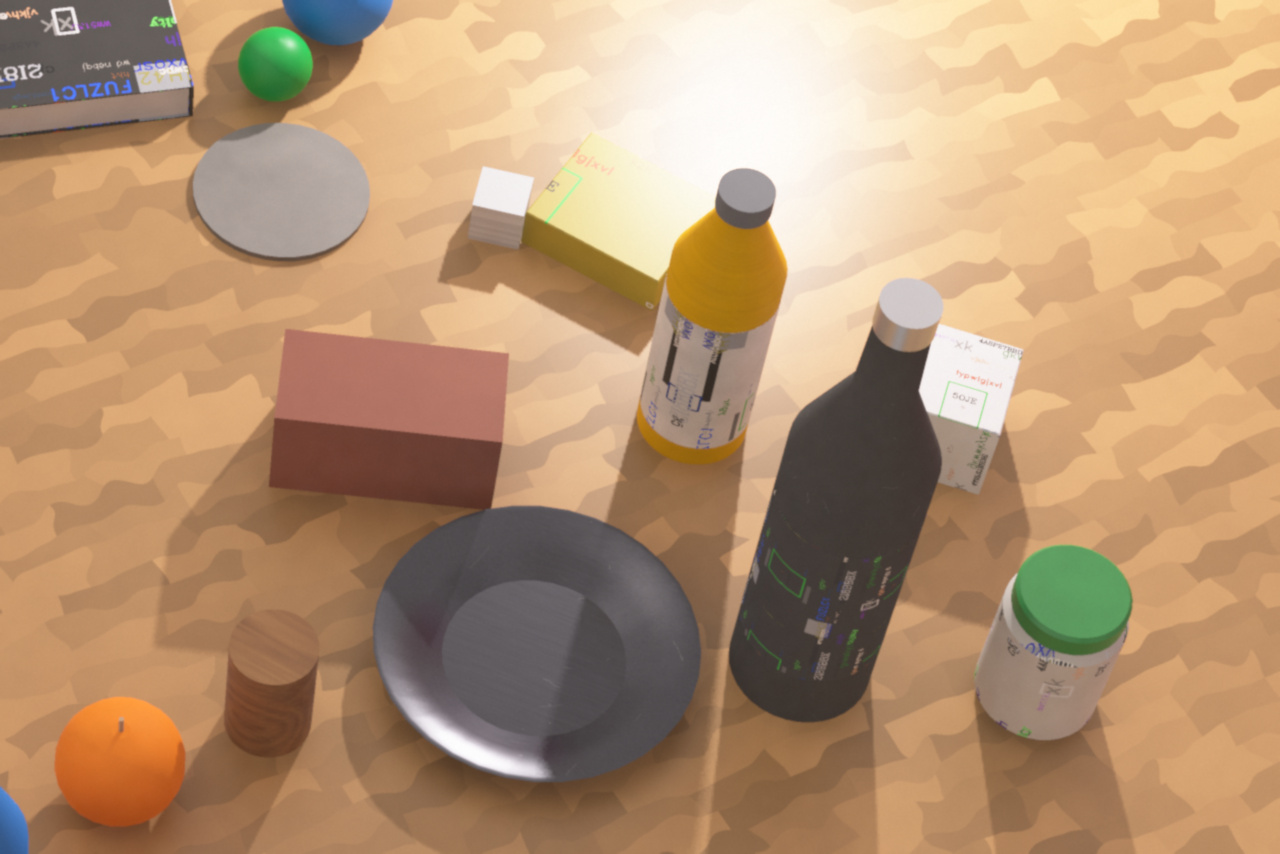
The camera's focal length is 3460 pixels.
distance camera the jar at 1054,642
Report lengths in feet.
5.7
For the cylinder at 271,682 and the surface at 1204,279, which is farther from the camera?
surface at 1204,279
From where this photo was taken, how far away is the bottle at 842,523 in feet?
5.4
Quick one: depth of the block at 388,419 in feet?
5.9
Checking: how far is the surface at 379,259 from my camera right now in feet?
6.4
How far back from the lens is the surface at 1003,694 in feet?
5.9
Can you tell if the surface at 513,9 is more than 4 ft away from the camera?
yep
